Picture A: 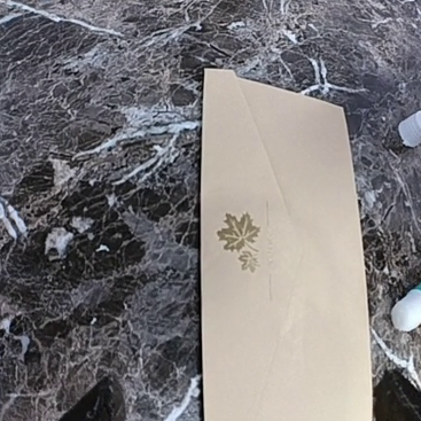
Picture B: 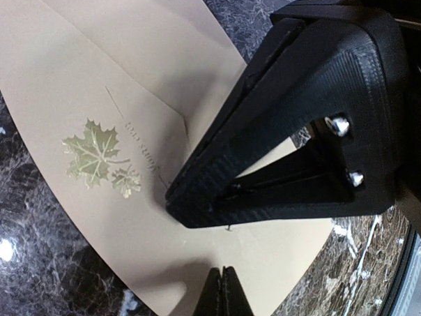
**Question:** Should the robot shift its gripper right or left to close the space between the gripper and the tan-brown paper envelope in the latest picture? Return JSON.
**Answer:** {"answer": "left"}

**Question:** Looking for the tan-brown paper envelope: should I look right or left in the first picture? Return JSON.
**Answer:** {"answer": "right"}

